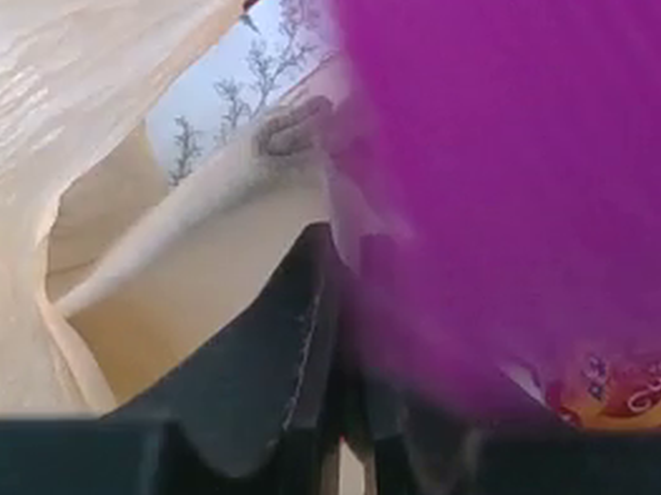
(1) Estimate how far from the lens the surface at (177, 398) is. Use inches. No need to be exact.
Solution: approx. 3 in
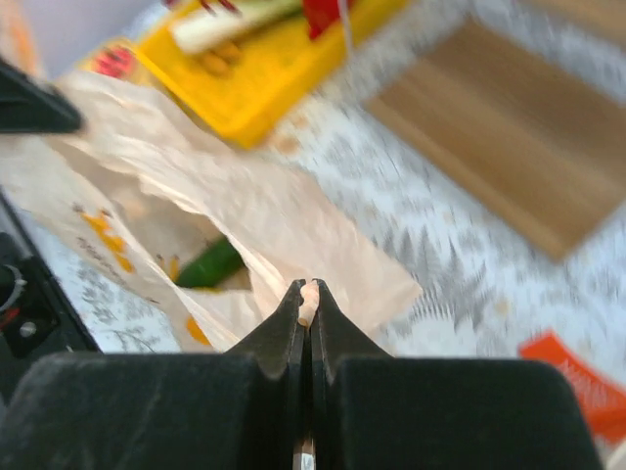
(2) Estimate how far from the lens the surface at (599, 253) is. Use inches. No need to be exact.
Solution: approx. 15 in
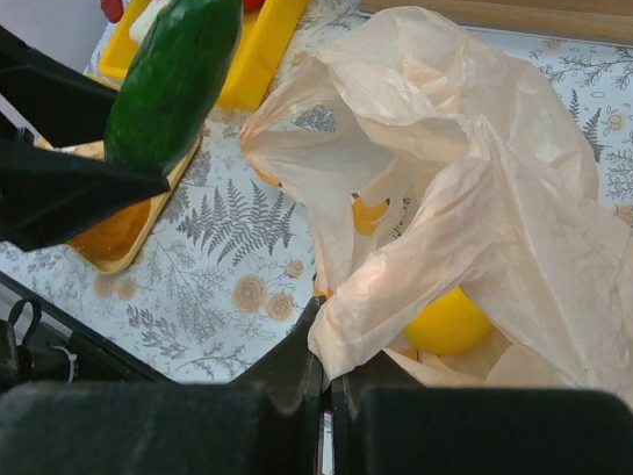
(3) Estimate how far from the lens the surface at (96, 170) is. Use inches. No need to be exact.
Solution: approx. 9 in
